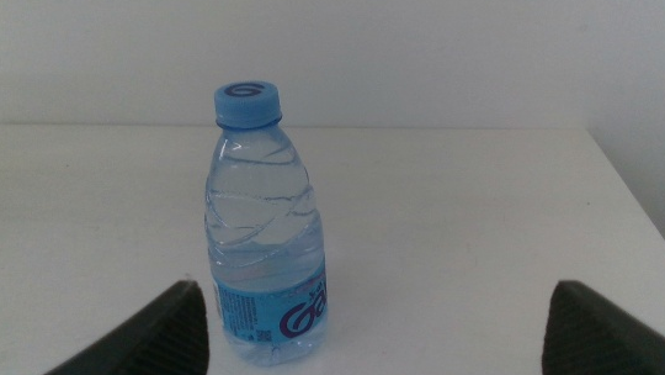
Operator: Which of point <200, 218> and point <51, 359> is at the front, depth-wise?
Robot: Point <51, 359> is closer to the camera.
Operator: Which of point <394, 338> and point <253, 154> is at the front, depth-wise?
Robot: Point <253, 154> is closer to the camera.
Operator: Which of point <249, 101> and point <452, 109> is at the front, depth-wise?
Robot: Point <249, 101> is closer to the camera.
Operator: Give me the depth of point <31, 244>. A rough figure will do.
Robot: About 45 cm from the camera.
Operator: Between point <452, 109> and point <253, 154>, what's the distance? A rough figure will do.
Robot: Roughly 40 cm in a straight line.
